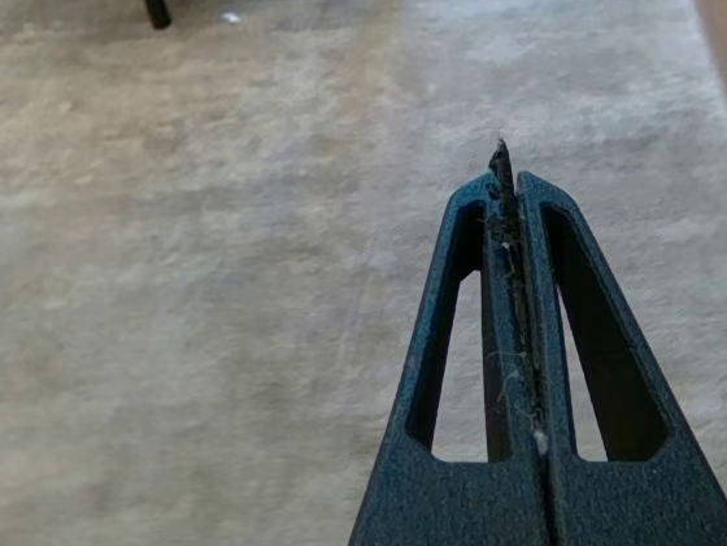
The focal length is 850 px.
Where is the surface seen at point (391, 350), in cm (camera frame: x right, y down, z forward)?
(2.8, 7.7, 84.7)

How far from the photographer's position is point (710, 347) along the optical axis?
2.604 ft

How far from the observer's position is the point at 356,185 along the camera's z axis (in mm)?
986

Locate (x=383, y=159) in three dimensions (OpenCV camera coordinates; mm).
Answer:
(24, -135, 1001)

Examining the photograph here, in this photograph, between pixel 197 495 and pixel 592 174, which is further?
pixel 592 174

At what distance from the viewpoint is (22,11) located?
1.281m

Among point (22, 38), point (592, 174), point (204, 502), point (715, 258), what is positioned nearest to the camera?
point (204, 502)

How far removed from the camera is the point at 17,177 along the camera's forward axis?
3.529 ft

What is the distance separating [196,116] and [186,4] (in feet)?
0.785

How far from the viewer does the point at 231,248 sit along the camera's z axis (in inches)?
37.72

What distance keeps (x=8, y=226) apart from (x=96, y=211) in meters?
0.106

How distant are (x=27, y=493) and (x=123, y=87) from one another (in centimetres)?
55.6

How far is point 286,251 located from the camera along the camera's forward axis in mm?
944

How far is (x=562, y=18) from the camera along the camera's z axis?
110.3 cm

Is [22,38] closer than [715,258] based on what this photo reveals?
No

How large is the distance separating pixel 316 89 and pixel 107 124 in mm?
273

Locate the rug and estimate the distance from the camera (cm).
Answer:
(59, 285), 96.7 cm

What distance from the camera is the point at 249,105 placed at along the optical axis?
1.089 m
